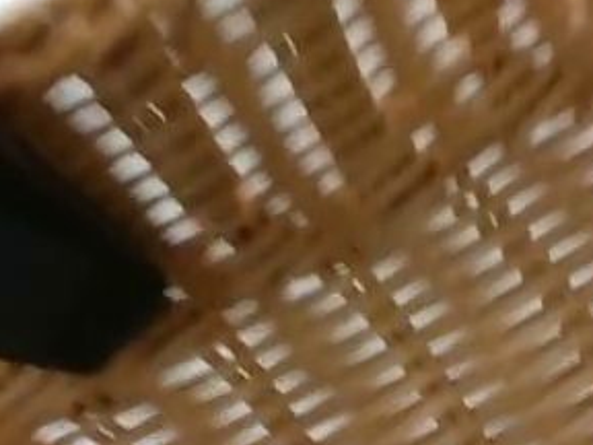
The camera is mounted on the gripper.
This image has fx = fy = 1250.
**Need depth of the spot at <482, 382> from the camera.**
21.6 cm

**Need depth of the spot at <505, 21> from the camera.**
22.5 cm

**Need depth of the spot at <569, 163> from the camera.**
22.8 cm

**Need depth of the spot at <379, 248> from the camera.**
23.2 cm

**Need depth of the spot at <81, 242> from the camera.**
19.6 cm

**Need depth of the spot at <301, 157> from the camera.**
22.3 cm

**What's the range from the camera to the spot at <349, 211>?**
23.3 cm

